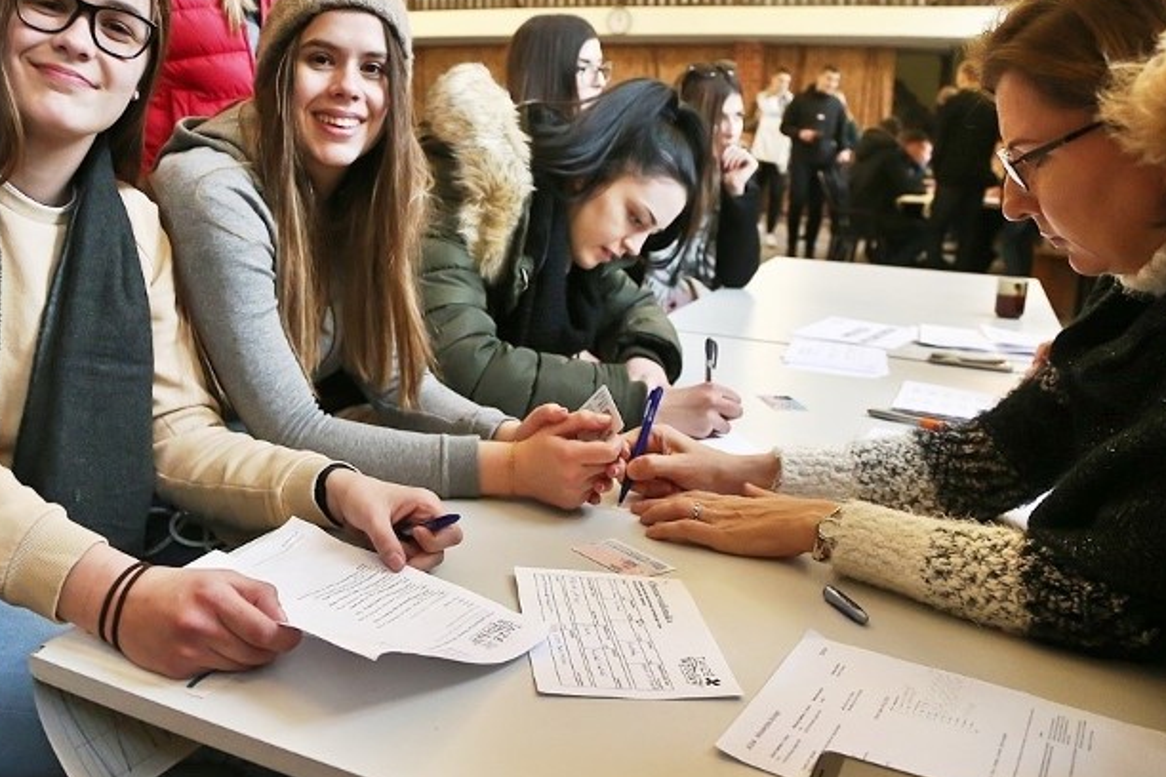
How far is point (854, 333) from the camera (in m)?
2.777
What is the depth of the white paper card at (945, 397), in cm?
211.3
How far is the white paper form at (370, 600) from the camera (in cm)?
107.8
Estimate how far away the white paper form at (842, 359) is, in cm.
245.3
